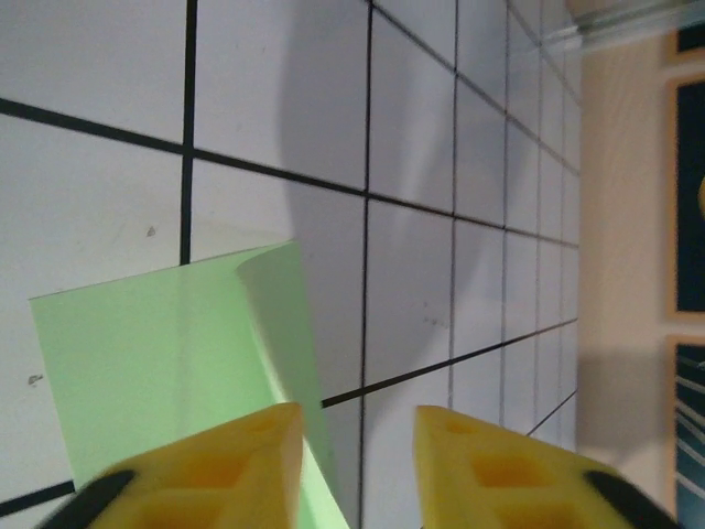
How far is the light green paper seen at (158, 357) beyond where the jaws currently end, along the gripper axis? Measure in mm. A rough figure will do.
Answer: Close to 41 millimeters.
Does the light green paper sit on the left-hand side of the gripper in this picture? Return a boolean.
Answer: true
